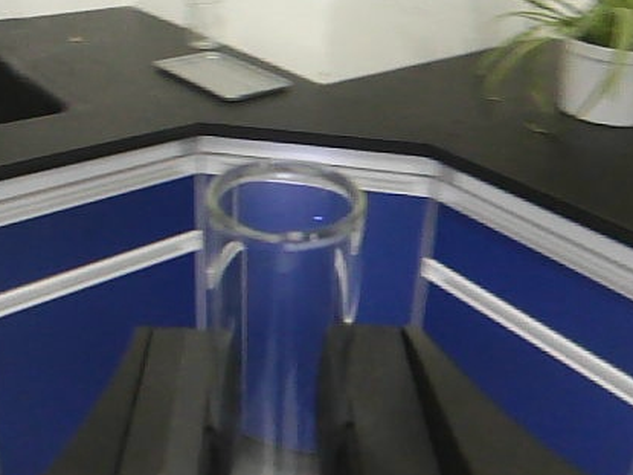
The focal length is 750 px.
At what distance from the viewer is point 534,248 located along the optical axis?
3.567 ft

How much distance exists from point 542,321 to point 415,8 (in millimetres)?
650

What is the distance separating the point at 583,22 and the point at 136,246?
2.611 ft

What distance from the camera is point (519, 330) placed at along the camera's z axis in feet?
3.785

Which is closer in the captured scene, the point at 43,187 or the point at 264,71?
the point at 43,187

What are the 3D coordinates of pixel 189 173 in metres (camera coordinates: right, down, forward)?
(-0.206, -0.104, 1.213)

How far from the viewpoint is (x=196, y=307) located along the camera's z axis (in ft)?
4.388

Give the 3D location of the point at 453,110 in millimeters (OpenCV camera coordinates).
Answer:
(232, -215, 1274)

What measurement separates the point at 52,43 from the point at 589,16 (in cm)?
98.8

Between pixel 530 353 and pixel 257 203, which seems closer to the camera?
pixel 257 203

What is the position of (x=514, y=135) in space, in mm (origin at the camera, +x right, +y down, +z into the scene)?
(309, -161, 1187)

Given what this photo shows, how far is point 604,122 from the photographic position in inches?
49.39

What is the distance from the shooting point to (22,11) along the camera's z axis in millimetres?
1613

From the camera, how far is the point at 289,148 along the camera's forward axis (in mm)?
1161

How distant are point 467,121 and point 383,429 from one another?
1.178m

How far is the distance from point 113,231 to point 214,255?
108.1 cm

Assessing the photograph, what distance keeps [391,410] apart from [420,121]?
114.7cm

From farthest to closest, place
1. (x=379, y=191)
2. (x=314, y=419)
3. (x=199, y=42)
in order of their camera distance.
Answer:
(x=199, y=42)
(x=379, y=191)
(x=314, y=419)

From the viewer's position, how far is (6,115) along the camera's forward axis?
1.376 meters

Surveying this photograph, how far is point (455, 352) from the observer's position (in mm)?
1271

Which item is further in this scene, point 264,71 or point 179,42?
point 179,42

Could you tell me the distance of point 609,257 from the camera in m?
0.993

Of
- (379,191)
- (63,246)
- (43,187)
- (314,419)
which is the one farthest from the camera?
(379,191)
